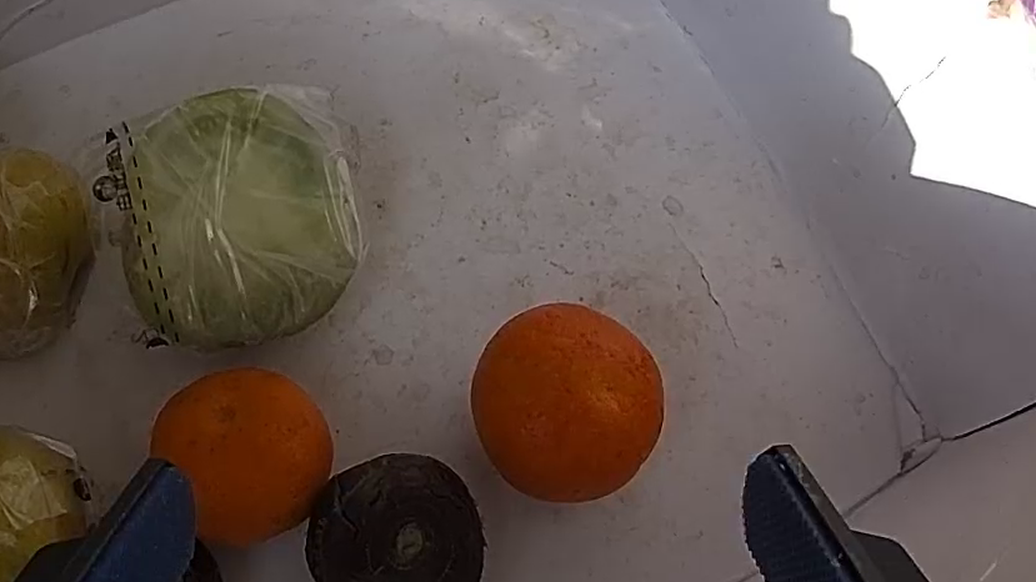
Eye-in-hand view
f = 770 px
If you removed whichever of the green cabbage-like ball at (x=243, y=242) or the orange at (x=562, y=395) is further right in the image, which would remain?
The green cabbage-like ball
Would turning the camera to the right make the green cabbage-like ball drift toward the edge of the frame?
Yes
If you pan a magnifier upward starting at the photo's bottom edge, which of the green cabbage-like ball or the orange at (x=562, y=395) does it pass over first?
The orange
